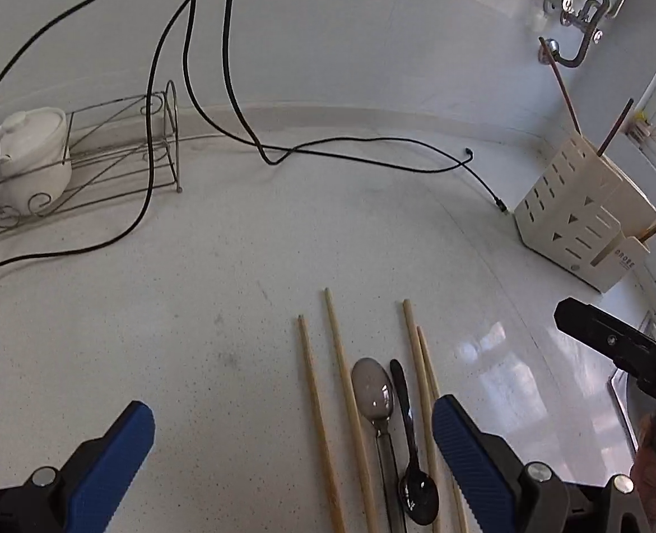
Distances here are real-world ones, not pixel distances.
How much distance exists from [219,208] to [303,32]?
0.755 feet

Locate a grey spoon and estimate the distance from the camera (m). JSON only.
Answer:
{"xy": [373, 389], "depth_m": 0.237}

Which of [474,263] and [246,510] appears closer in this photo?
[246,510]

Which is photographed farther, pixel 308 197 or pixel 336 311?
pixel 308 197

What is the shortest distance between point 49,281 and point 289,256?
211 mm

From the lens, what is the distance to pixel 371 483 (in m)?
0.20

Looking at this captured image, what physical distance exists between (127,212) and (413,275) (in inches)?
10.86

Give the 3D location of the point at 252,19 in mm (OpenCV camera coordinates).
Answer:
(-70, -267, 292)

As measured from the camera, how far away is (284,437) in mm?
203

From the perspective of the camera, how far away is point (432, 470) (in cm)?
20.8

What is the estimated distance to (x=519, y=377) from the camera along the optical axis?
28.6cm

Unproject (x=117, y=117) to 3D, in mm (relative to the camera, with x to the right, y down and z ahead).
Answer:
(-222, -172, 301)

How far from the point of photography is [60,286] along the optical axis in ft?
0.71

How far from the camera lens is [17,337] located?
180mm

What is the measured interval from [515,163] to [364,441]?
2.058 feet

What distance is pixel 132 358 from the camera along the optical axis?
205 mm

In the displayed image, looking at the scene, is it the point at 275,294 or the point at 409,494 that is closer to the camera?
the point at 409,494

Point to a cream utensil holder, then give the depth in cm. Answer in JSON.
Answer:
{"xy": [574, 224], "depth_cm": 36.6}

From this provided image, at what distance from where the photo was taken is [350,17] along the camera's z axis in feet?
1.09

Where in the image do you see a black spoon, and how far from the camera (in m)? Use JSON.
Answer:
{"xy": [418, 490], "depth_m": 0.191}
